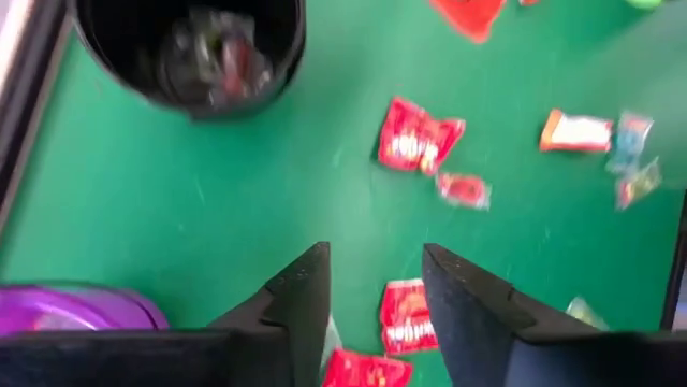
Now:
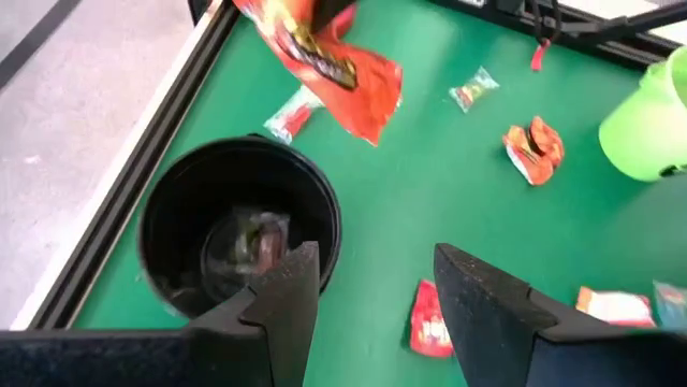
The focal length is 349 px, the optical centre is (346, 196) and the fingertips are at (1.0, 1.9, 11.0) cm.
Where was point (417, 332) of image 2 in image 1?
[385, 146]
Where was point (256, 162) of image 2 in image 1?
out of view
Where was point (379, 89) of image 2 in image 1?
out of view
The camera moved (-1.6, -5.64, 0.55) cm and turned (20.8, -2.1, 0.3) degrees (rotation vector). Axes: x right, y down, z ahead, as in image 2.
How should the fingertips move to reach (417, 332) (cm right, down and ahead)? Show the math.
In image 1: (385, 146)
Lens distortion: small
Corrected for the turn = (385, 146) rotated by (-20.8, 2.1, -0.3) degrees = (399, 274)
Shift in y = 274 − 332 = -58 px
Pixels from centre = 274 − 196 = 78 px
Depth = (focal length × move down − pixels from centre × move ahead) ÷ shift = (349 × (-5.64) − 78 × 0.55) ÷ (-58) = (-1968.36 − 42.9) ÷ (-58) = -2011.26 ÷ (-58) = 34.7 cm
Right of the camera = (x − centre x) × depth ÷ focal length = (417 − 346) × 34.7 ÷ 349 = 7.1 cm
Down from the camera = (y − centre y) × depth ÷ focal length = (332 − 196) × 34.7 ÷ 349 = 13.5 cm
Offset = (right, down, depth) − fingertips = (7.1, 13.5, 34.7) − (1.0, 1.9, 11.0) = (6.1, 11.6, 23.7) cm
Would the fingertips close on that exact spot? no
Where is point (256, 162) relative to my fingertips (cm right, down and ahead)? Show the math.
In image 1: out of view, so can't triangulate
Depth by eye ≈ 30.2 cm
Right of the camera = (x − centre x) × depth ÷ focal length = (256 − 346) × 30.2 ÷ 349 = -7.8 cm
Down from the camera = (y − centre y) × depth ÷ focal length = (162 − 196) × 30.2 ÷ 349 = -2.9 cm
Offset = (right, down, depth) − fingertips = (-7.8, -2.9, 30.2) − (1.0, 1.9, 11.0) = (-8.8, -4.8, 19.2) cm
Would the fingertips close on that exact spot? no
